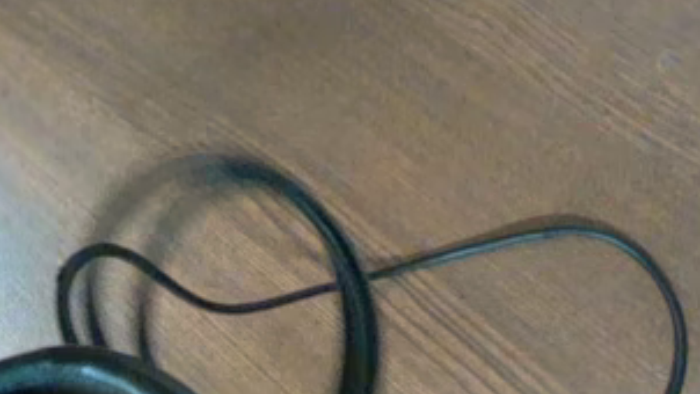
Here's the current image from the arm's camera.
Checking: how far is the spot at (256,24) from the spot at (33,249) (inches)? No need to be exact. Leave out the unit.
8
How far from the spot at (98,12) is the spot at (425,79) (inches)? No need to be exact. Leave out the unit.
9
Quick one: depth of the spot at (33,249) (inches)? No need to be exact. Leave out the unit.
19
